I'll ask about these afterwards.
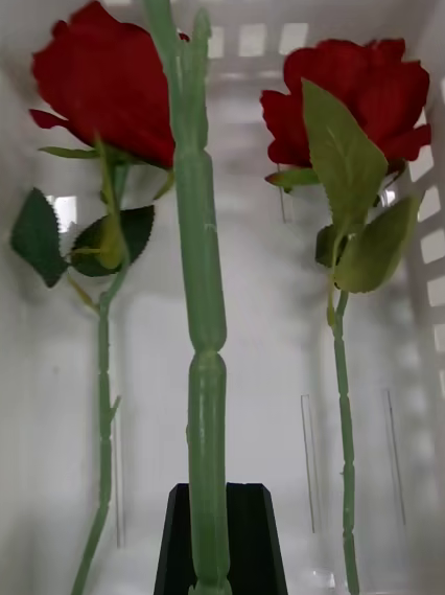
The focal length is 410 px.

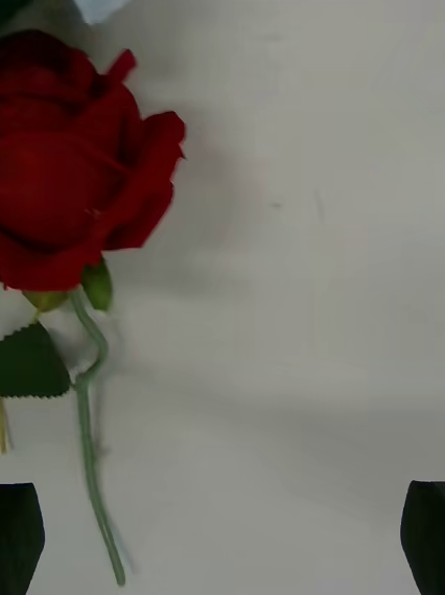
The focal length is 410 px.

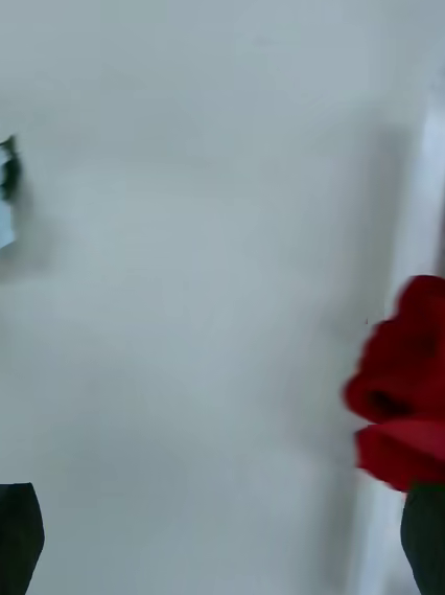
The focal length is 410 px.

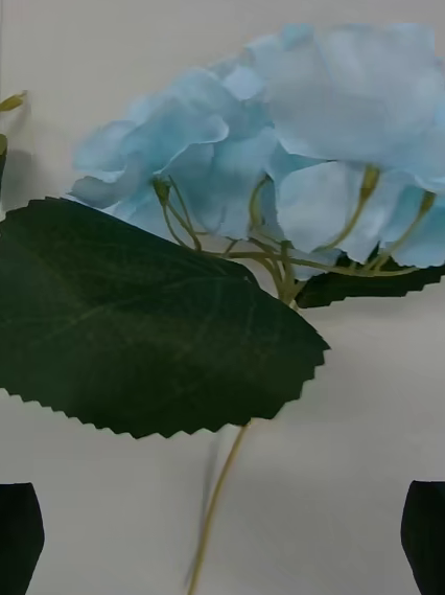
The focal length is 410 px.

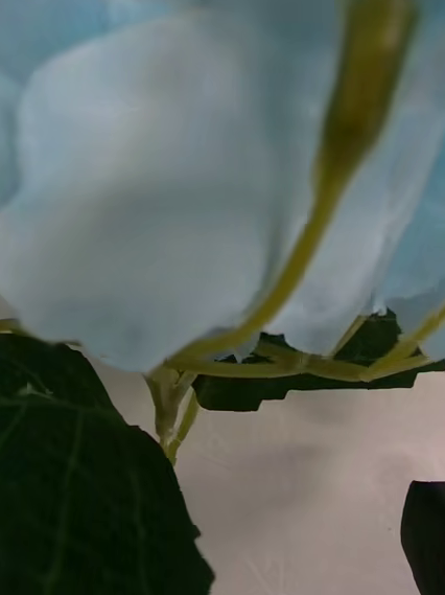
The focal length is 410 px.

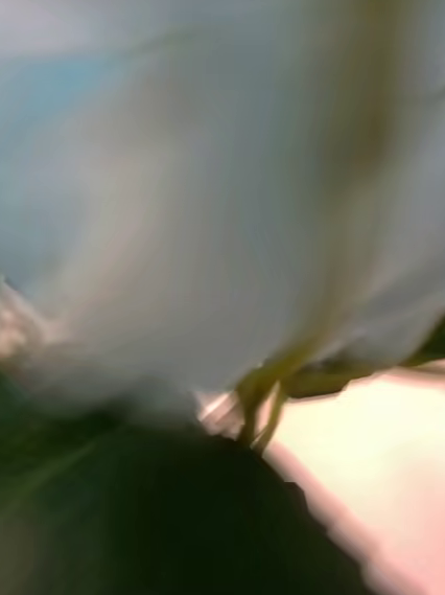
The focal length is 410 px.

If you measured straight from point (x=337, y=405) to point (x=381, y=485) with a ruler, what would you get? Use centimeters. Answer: Around 10.8 cm
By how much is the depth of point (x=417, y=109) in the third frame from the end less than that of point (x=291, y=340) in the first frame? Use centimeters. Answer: 15.3 cm
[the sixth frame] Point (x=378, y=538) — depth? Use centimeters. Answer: Around 37.3 cm
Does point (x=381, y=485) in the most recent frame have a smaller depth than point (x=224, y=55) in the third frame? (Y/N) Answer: N
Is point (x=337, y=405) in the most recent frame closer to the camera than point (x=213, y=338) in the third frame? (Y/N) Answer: N
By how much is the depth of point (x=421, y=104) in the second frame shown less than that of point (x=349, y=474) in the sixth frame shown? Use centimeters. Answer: 27.9 cm
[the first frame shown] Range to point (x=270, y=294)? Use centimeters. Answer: Around 24.7 cm
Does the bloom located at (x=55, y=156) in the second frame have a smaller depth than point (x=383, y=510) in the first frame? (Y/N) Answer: Y
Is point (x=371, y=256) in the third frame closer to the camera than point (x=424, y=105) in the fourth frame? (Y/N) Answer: N
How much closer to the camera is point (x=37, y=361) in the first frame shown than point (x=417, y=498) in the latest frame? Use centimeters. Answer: 13.4 cm
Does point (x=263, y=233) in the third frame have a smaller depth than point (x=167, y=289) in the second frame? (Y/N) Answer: N
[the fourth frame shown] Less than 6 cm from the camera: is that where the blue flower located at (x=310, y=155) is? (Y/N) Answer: N
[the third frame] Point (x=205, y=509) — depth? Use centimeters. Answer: Around 28.0 cm
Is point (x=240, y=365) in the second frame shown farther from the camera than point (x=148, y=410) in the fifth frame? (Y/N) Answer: Y
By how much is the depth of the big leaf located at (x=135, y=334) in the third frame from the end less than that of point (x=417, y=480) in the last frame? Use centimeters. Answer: 28.0 cm
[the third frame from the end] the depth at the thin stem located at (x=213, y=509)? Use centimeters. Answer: Around 22.7 cm
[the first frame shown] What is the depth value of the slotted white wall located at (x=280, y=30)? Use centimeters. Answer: Around 23.2 cm
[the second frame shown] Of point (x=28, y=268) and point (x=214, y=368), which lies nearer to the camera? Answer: Point (x=28, y=268)
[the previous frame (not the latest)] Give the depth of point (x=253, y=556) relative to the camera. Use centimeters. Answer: Around 12.8 cm
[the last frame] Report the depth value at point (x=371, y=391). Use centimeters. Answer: Around 47.2 cm
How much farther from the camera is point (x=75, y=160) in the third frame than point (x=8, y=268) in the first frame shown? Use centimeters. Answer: 6.0 cm
